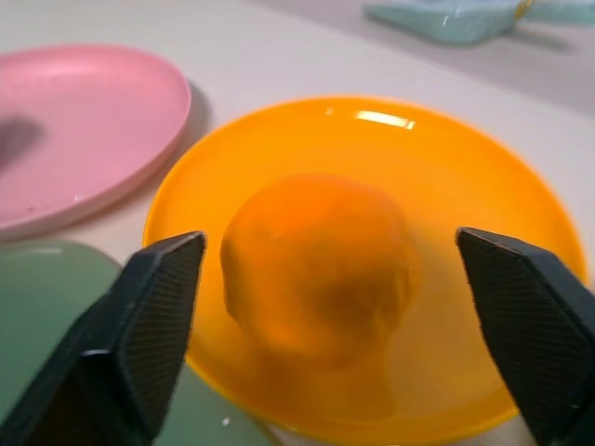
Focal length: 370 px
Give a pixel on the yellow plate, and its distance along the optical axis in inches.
(483, 214), 7 in
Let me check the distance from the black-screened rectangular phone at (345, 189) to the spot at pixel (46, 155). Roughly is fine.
no black-screened rectangular phone visible
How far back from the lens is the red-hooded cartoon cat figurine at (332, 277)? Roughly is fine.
can't see any red-hooded cartoon cat figurine
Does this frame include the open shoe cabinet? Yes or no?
no
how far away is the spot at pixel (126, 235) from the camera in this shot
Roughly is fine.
7 in
